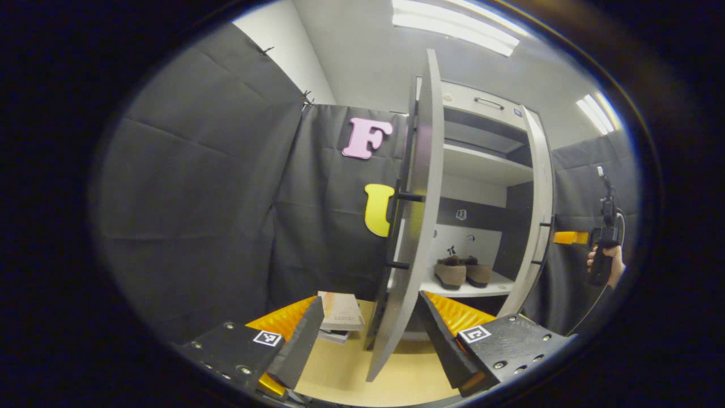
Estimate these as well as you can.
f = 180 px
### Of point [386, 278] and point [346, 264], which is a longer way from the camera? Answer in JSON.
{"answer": "point [346, 264]"}

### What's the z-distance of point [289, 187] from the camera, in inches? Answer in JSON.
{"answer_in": 40.8}

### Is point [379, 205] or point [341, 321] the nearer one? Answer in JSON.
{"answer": "point [341, 321]"}

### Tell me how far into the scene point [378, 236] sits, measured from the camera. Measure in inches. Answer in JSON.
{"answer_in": 41.2}

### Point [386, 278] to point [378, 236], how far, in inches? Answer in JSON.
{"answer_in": 22.9}

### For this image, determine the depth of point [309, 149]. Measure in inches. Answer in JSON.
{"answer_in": 42.2}

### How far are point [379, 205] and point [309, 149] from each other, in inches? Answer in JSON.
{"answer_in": 23.7}

